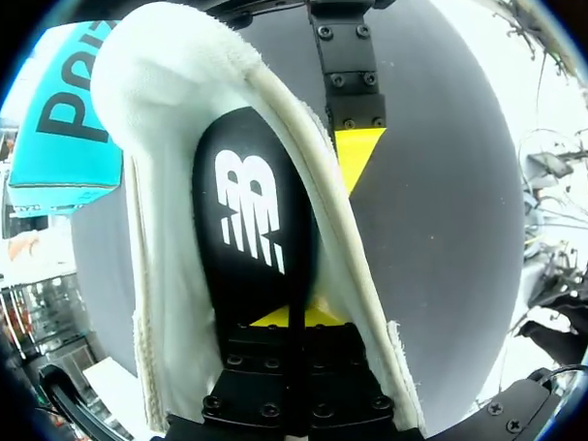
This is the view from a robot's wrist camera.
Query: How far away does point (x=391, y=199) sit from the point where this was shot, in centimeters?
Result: 11.4cm.
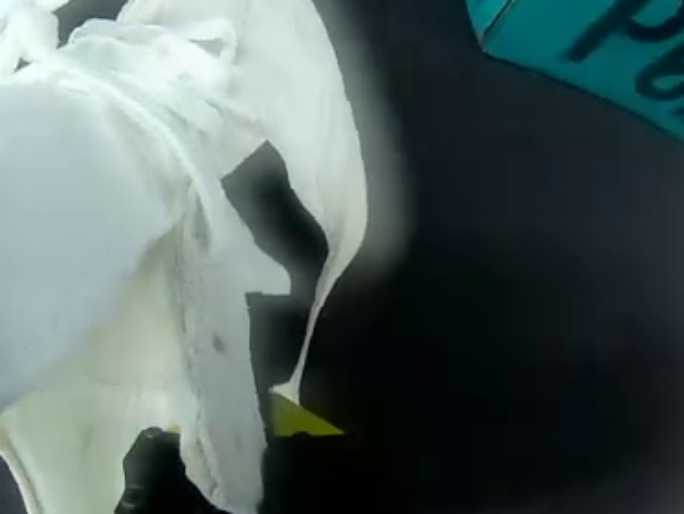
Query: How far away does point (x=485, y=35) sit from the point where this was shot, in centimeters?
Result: 18.9cm.
